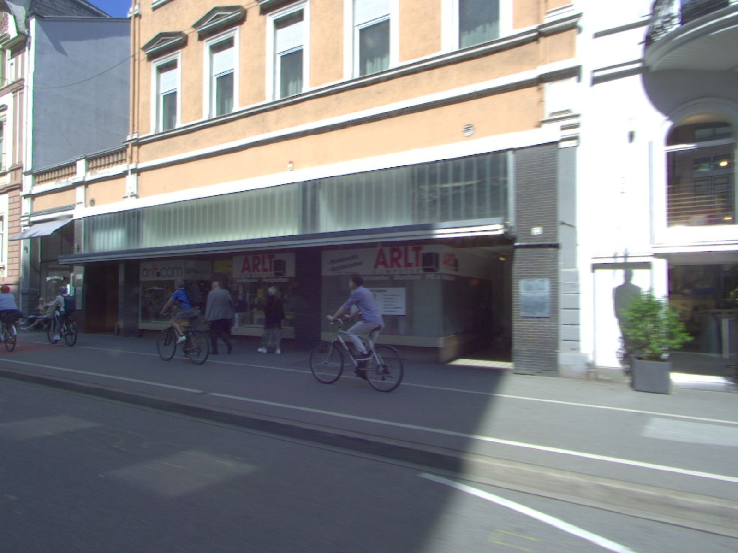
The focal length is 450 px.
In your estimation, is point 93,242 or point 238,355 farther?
point 93,242

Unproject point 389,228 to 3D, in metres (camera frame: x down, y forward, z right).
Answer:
(-0.94, 9.35, 0.41)

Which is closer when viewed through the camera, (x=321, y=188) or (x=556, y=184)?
(x=556, y=184)

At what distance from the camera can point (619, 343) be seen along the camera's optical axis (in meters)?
8.43

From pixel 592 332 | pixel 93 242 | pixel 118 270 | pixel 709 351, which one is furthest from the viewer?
pixel 118 270

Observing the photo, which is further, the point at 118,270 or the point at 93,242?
the point at 118,270

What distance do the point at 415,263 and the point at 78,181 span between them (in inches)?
554

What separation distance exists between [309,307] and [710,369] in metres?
9.16

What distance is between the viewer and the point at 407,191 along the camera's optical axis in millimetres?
11311

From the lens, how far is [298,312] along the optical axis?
1160 cm

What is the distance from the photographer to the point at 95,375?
26.6 ft

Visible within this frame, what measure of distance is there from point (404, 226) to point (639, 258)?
4.54 meters

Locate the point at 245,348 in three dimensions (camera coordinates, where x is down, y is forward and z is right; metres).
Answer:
(1.88, 12.14, -3.38)

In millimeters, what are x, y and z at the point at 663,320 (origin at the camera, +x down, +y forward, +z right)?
(682, 7623, 4754)

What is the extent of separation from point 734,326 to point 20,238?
2255 cm

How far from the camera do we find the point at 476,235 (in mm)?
8550

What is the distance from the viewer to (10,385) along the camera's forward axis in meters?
7.63

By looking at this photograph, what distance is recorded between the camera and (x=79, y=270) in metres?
16.5

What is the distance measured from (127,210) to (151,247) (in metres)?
1.78

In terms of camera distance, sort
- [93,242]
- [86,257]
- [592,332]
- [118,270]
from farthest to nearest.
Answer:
[118,270], [93,242], [86,257], [592,332]

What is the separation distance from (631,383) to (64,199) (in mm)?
19785

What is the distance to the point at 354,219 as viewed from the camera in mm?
11302

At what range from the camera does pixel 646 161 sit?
8332mm
